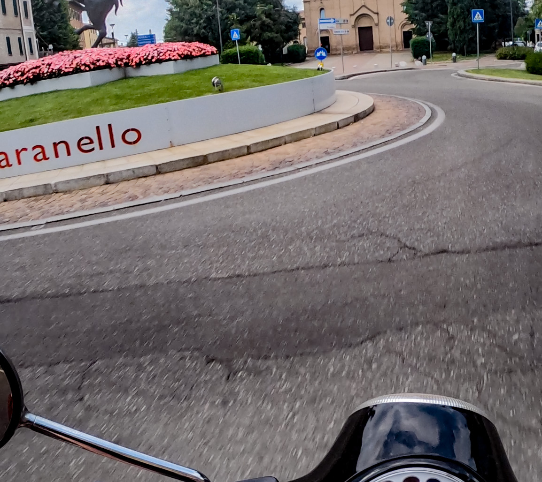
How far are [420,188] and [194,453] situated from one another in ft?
20.4

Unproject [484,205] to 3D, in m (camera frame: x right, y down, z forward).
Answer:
(2.32, -0.38, 8.08)

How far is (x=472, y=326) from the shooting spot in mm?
4947

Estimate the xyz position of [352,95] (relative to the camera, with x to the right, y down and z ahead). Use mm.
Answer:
(2485, -4467, 22752)

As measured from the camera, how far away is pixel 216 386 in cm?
430

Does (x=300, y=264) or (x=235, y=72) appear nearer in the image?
(x=300, y=264)

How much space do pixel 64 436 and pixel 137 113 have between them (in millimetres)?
13663

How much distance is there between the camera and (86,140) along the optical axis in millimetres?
14259

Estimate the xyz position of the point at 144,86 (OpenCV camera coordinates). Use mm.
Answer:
(-3289, -4034, 19133)

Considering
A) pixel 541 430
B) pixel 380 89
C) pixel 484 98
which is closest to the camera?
pixel 541 430

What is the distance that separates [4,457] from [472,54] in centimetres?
6321

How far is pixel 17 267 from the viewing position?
290 inches

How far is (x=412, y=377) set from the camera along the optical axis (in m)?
4.23

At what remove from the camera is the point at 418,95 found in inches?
899

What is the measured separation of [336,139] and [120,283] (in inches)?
342

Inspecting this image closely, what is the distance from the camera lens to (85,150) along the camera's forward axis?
14280 mm

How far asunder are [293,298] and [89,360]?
5.43 ft

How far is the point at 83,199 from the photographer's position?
445 inches

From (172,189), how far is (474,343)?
716 centimetres

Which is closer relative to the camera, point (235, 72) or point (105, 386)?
point (105, 386)

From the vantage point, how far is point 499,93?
2155 centimetres

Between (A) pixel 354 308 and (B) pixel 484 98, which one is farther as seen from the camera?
(B) pixel 484 98

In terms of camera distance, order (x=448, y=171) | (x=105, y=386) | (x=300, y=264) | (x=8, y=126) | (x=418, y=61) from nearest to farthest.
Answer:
(x=105, y=386) < (x=300, y=264) < (x=448, y=171) < (x=8, y=126) < (x=418, y=61)
